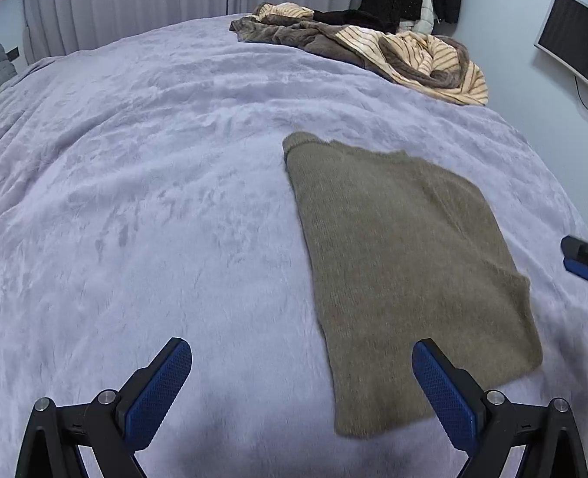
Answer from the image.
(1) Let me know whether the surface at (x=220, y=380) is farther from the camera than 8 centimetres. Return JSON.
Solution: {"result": true}
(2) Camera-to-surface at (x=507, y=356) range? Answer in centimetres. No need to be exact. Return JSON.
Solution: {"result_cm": 17}
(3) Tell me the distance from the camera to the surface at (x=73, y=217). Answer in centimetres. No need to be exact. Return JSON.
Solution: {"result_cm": 25}
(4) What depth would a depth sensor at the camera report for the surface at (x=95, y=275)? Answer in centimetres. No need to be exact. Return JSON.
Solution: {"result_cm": 21}
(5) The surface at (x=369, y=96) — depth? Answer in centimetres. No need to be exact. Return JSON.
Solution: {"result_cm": 41}
